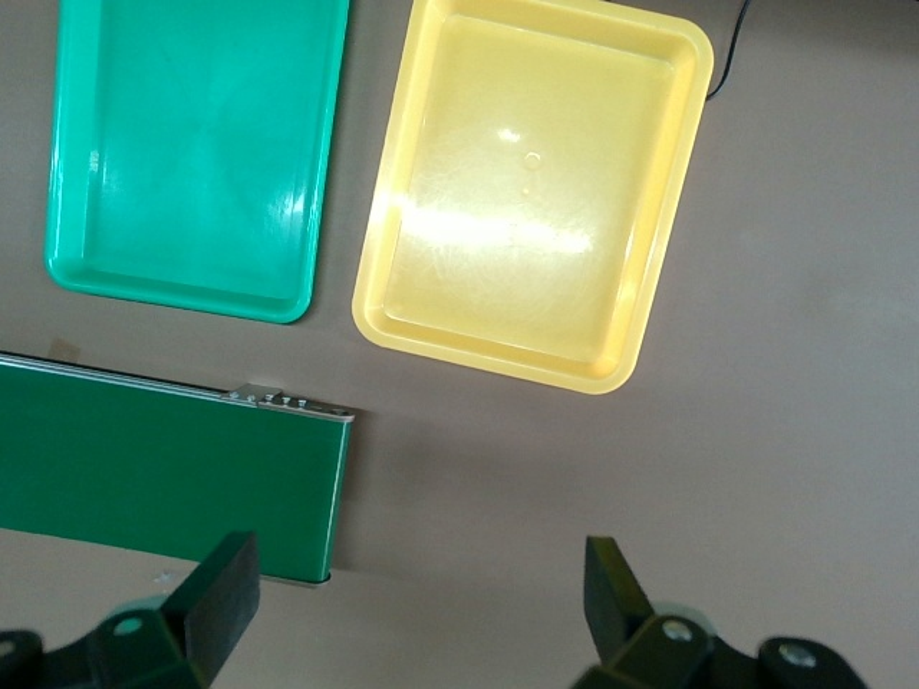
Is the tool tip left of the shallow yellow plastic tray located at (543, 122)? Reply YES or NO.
YES

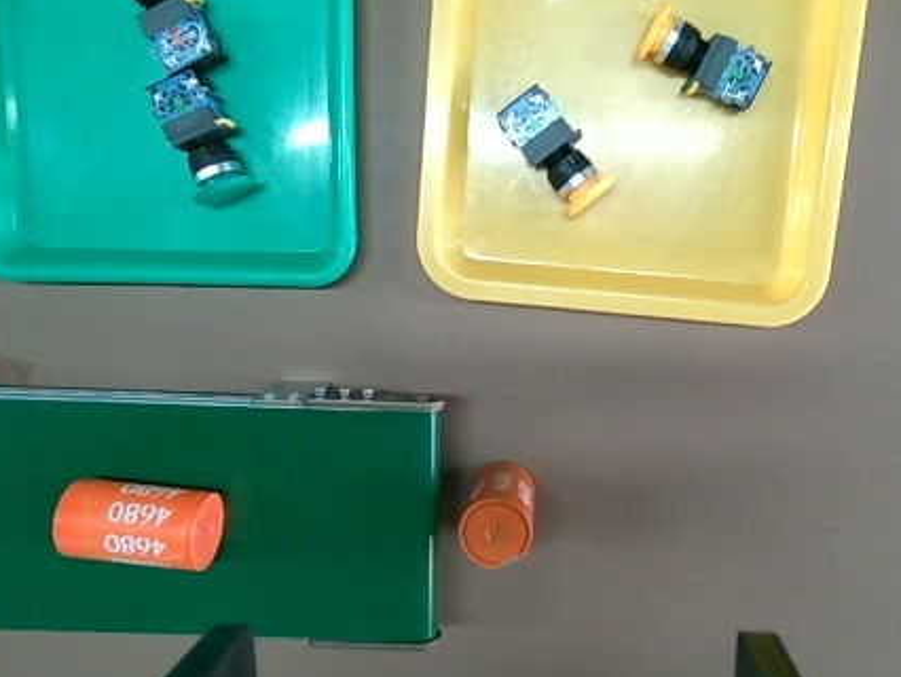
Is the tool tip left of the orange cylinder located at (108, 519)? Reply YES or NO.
NO

